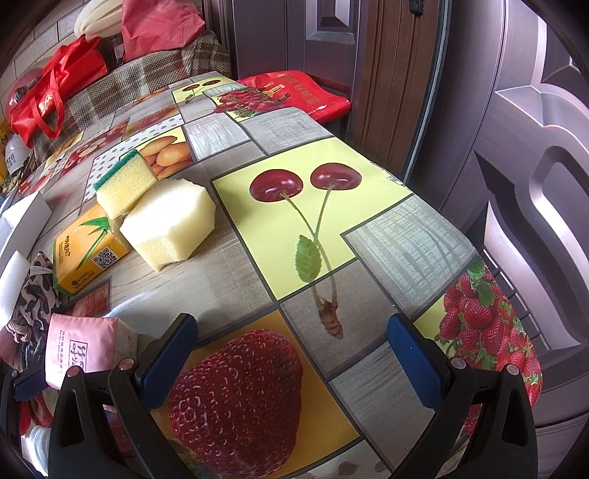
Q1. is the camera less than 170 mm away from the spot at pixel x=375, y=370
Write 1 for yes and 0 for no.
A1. 1

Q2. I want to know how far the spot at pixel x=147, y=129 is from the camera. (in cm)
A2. roughly 25.8 cm

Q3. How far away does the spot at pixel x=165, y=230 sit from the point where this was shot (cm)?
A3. roughly 10.9 cm

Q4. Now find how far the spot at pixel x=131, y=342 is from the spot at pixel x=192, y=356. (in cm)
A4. roughly 3.7 cm

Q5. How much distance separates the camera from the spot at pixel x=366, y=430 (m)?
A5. roughly 0.077 m

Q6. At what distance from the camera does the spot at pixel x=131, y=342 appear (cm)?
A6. roughly 9.3 cm

